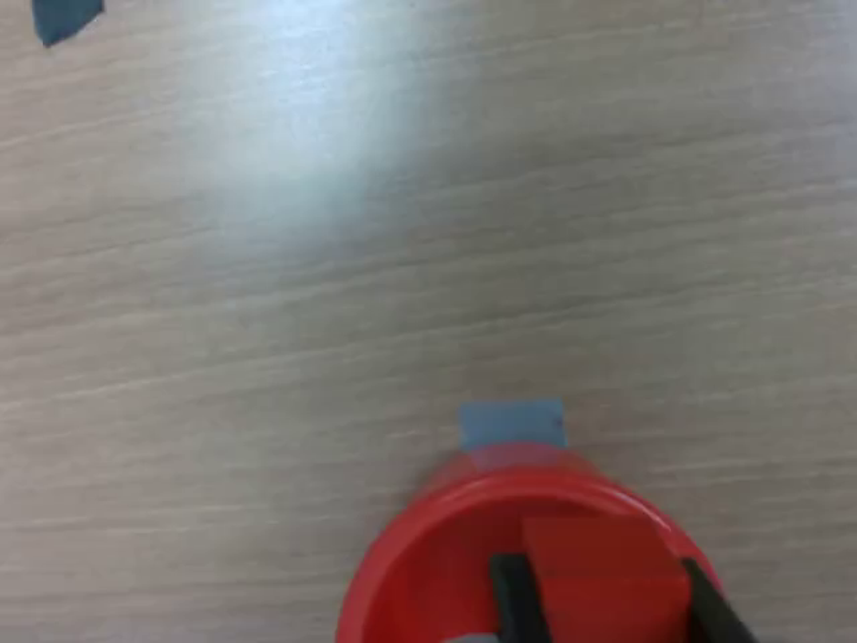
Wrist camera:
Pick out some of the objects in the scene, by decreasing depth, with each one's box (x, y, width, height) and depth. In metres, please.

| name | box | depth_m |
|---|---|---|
| blue tape piece | [459, 399, 109, 52] | 0.268 |
| red cup | [336, 442, 383, 201] | 0.259 |

